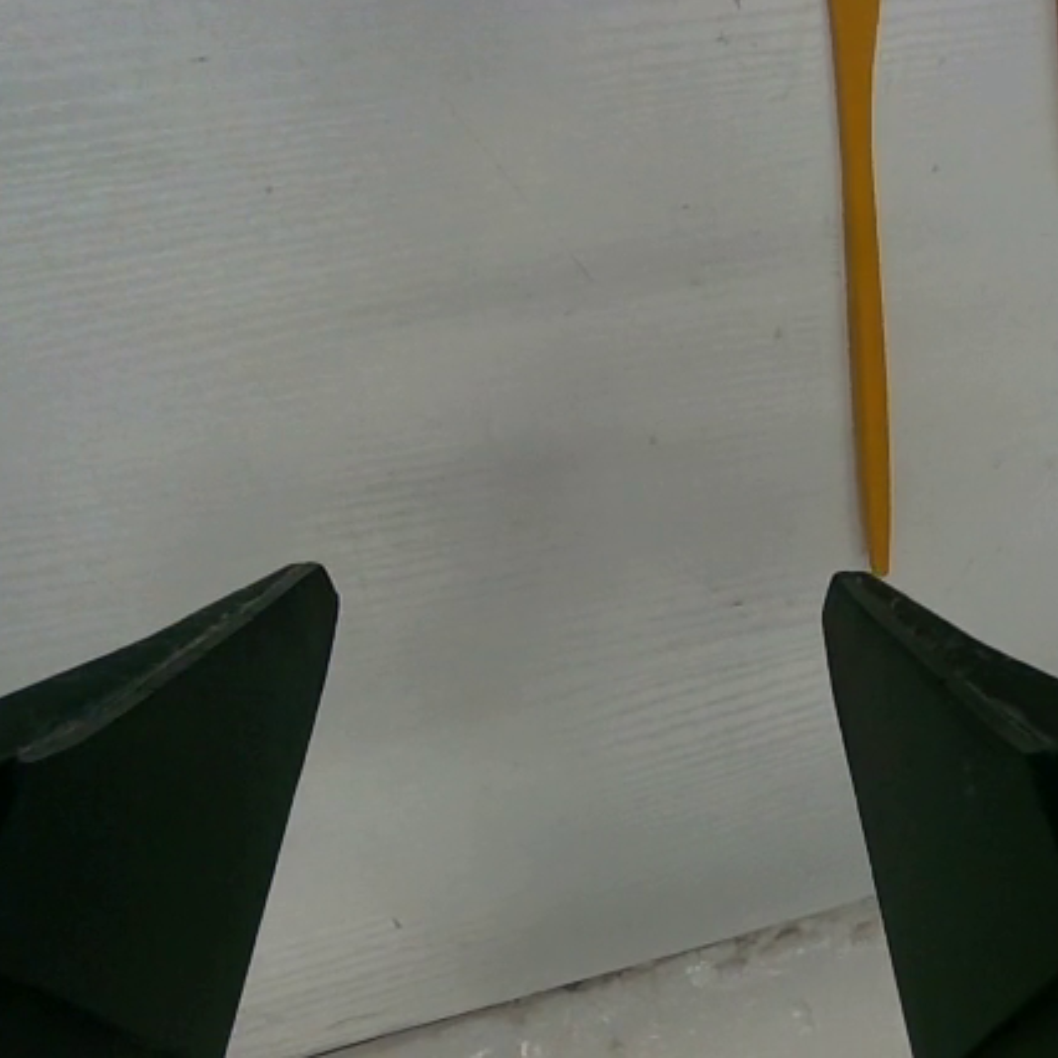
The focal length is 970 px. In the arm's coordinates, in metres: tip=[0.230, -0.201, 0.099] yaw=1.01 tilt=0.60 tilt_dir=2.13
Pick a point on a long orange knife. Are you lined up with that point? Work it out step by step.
Long orange knife: at (853, 70)
Going straight down, the gripper lands at: (489, 432)
Error right in the image: about 0.084 m
Error up in the image: about 0.079 m
Image right, in the arm's axes = (cos(yaw), sin(yaw)) = (cos(1.01), sin(1.01)) = (0.532, 0.847)
Image up, in the arm's axes = (-sin(yaw), cos(yaw)) = (-0.847, 0.532)
Move = error right * image right + error up * image up = 0.084 * (0.532, 0.847) + 0.079 * (-0.847, 0.532) = (-0.022, 0.113) m
Goal = tip + move = (0.230, -0.201) + (-0.022, 0.113) = (0.208, -0.088) m
Distance to move = sqrt((-0.022)^2 + 0.113^2) = 0.115 m
Lined up (within 0.02 m)? 0.115 >= 0.02, so no
